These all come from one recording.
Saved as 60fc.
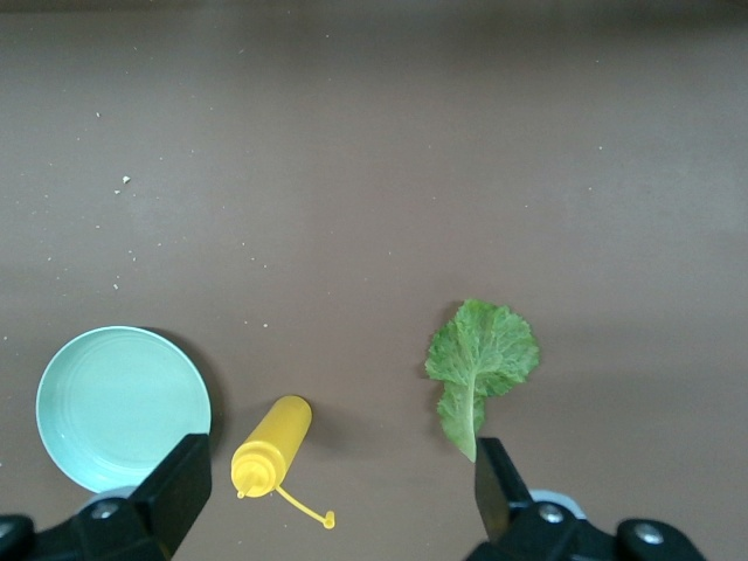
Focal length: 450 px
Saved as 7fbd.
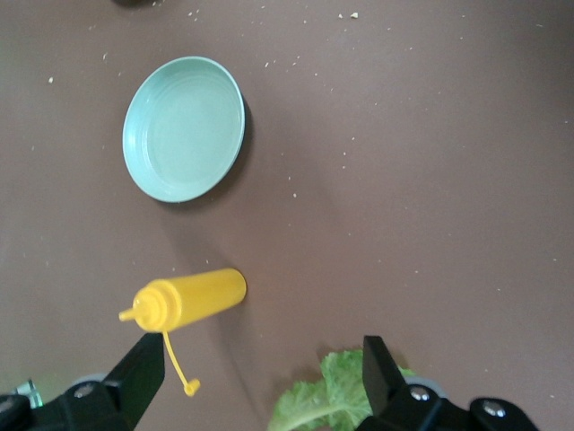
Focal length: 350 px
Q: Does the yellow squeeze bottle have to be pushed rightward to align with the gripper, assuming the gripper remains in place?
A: Yes.
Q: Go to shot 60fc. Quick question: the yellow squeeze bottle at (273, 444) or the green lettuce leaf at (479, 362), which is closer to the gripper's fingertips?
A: The yellow squeeze bottle.
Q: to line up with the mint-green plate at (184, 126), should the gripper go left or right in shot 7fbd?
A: Left.
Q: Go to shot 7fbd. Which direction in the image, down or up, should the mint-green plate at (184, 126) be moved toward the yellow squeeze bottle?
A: Down.
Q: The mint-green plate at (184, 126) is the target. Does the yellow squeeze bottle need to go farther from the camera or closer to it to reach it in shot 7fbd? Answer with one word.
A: Farther.
